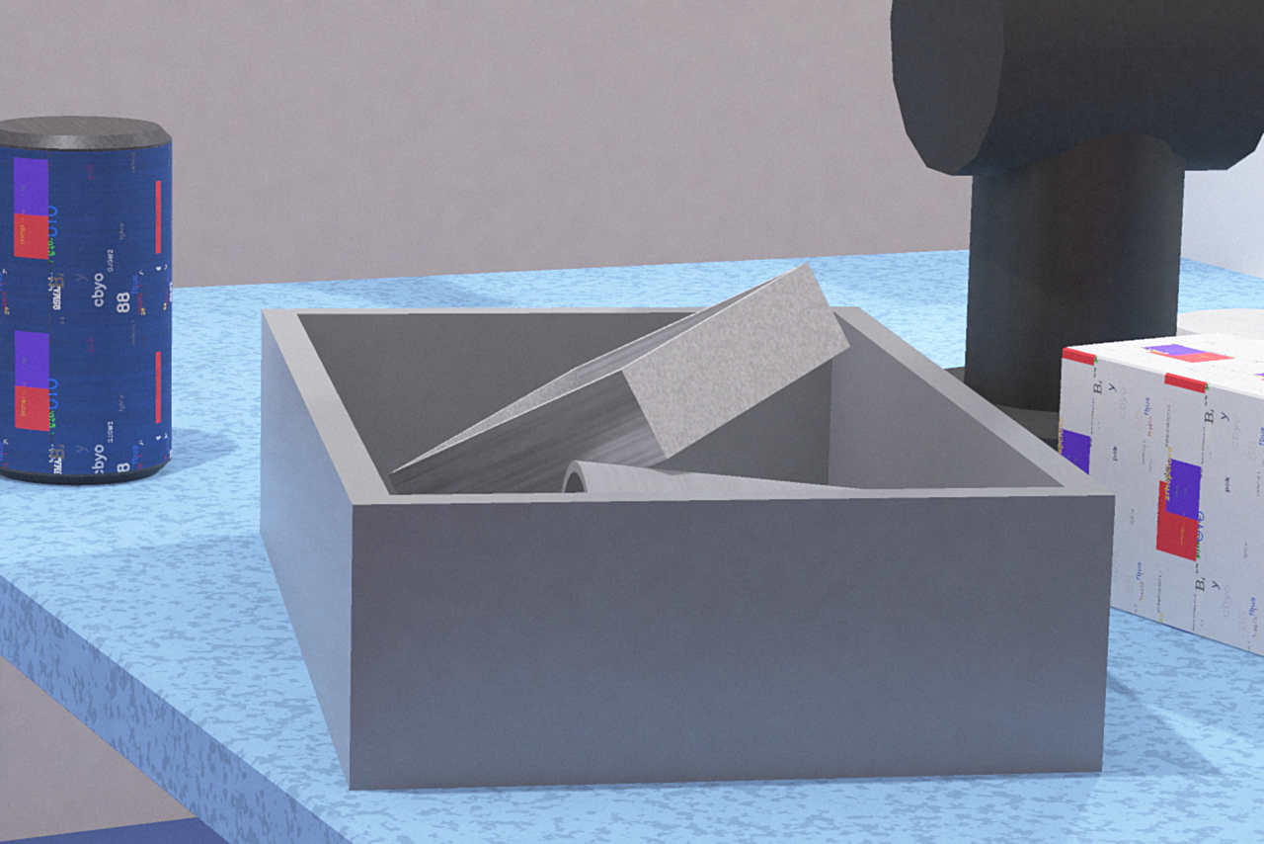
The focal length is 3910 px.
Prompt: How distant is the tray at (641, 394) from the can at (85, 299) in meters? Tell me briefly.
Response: Straight line: 0.34 metres.

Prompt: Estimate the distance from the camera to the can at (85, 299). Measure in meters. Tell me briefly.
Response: About 1.34 metres.

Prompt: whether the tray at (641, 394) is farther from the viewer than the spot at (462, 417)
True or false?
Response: false

